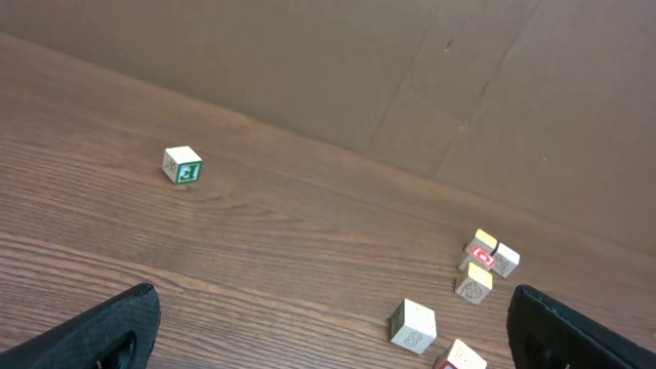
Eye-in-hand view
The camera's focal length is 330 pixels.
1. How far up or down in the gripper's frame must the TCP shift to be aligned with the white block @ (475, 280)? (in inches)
Down by 7.6 in.
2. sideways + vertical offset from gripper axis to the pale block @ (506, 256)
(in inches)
Right by 9.6 in, down by 8.5 in.
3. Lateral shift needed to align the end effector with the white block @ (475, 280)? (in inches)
Right by 6.6 in.
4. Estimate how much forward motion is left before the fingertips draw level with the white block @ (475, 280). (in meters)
0.223 m.
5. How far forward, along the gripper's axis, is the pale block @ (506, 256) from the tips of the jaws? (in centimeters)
29.4 cm.
